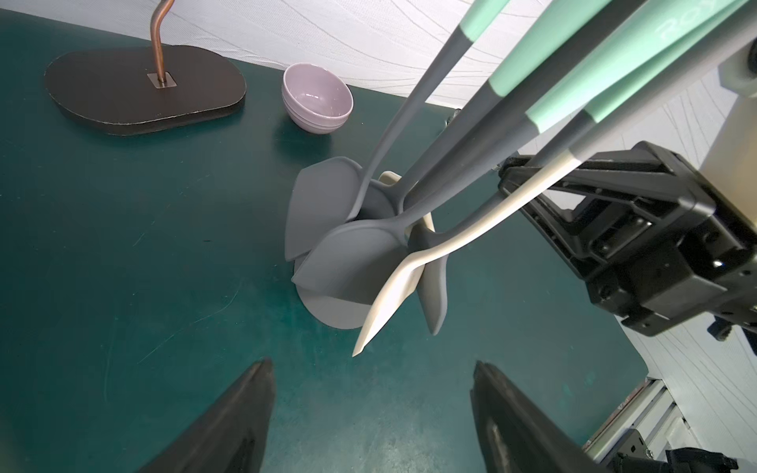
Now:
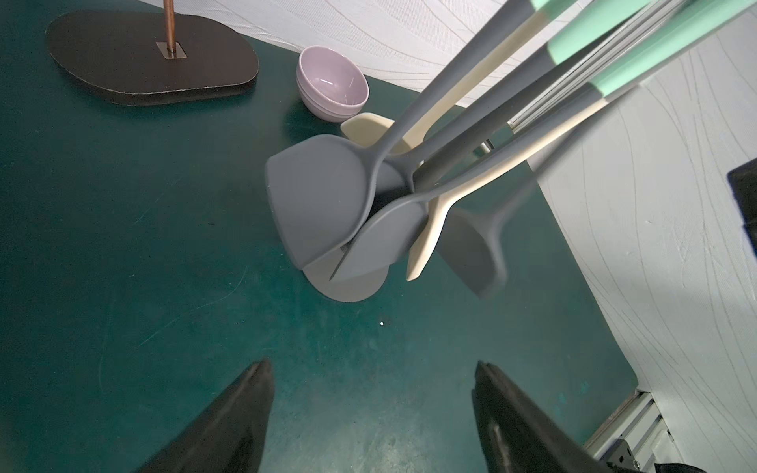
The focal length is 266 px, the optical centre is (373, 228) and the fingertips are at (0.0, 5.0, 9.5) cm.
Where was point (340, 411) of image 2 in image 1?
[339, 413]
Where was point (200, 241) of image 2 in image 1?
[196, 258]
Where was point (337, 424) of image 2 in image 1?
[336, 427]
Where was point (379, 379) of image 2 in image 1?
[376, 381]
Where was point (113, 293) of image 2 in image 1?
[115, 312]
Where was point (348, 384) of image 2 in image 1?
[346, 387]
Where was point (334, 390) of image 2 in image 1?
[332, 394]
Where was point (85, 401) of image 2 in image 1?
[91, 415]
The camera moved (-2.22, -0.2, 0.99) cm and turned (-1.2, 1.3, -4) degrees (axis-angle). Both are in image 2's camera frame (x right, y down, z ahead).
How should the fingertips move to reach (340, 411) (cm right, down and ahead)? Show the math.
In image 1: (339, 413)
Lens distortion: small
Without the rotation = (339, 413) rotated by (1.2, -1.3, 4) degrees = (321, 403)
Disparity in x = 321 - 340 = -19 px
Pixels from centre = 321 - 373 = -52 px
Depth = (focal length * move right - pixels from centre * move ahead) / disparity = (266 * (-2.22) - (-52) * 0.99) / (-19) = (-590.52 - (-51.48)) / (-19) = -539.04 / (-19) = 28.4 cm
Right of the camera: about -3.5 cm
Down from the camera: about 18.4 cm
Offset = (right, down, depth) - fingertips = (-3.5, 18.4, 28.4) - (0.0, 5.0, 9.5) = (-3.5, 13.4, 18.9) cm
Would the fingertips close on that exact spot? no
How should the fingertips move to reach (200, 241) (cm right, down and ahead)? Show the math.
In image 1: (196, 258)
Lens distortion: small
Without the rotation = (196, 258) rotated by (1.2, -1.3, 4) degrees = (186, 240)
Disparity in x = 186 - 200 = -14 px
Pixels from centre = 186 - 373 = -187 px
Depth = (focal length * move right - pixels from centre * move ahead) / disparity = (266 * (-2.22) - (-187) * 0.99) / (-14) = (-590.52 - (-185.13)) / (-14) = -405.39 / (-14) = 29.0 cm
Right of the camera: about -19.0 cm
Down from the camera: about 1.3 cm
Offset = (right, down, depth) - fingertips = (-19.0, 1.3, 29.0) - (0.0, 5.0, 9.5) = (-19.0, -3.7, 19.5) cm
Would the fingertips close on that exact spot? no
